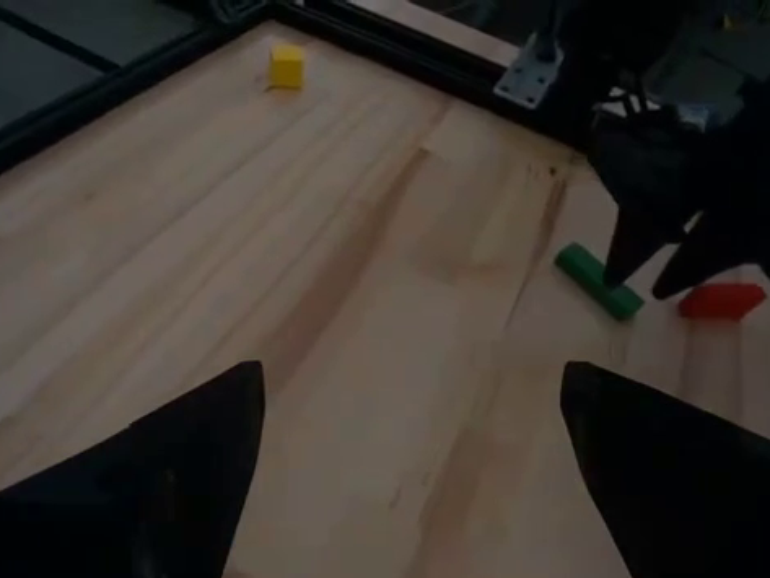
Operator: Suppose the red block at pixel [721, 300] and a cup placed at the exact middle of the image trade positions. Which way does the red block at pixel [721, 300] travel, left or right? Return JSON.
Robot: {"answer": "left"}
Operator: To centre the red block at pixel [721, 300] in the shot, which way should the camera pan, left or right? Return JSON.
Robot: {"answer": "right"}
